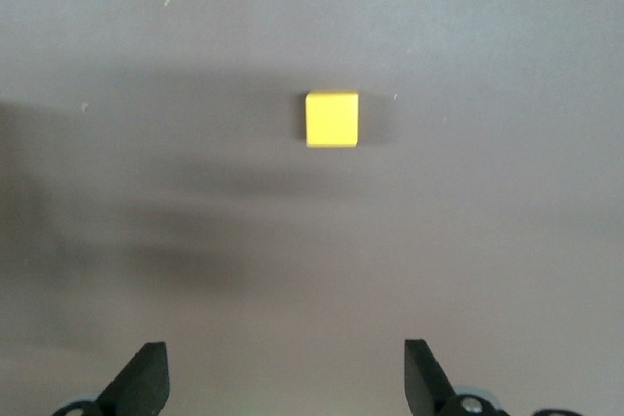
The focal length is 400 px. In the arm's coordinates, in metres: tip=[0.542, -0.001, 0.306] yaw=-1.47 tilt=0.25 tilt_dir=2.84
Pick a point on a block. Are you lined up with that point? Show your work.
Block: at (332, 111)
Spot straight below the gripper: (327, 161)
Offset right in the image: about 0.007 m
Offset up in the image: about 0.062 m
Image right, in the arm's axes = (cos(yaw), sin(yaw)) = (cos(-1.47), sin(-1.47)) = (0.101, -0.995)
Image up, in the arm's axes = (-sin(yaw), cos(yaw)) = (0.995, 0.101)
Move = offset right * image right + offset up * image up = 0.007 * (0.101, -0.995) + 0.062 * (0.995, 0.101) = (0.062, -0.001) m
Target = tip + move = (0.542, -0.001) + (0.062, -0.001) = (0.604, -0.002) m
Length of the move = sqrt(0.062^2 + (-0.001)^2) = 0.062 m
Lined up (within 0.02 m)? 0.062 >= 0.02, so no
